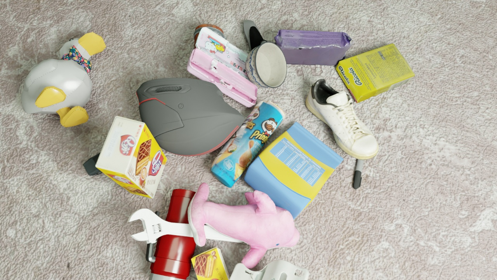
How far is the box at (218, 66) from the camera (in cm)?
91.6
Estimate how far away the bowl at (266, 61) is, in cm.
91.4
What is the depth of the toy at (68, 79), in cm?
89.5
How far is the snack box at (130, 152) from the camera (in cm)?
77.1
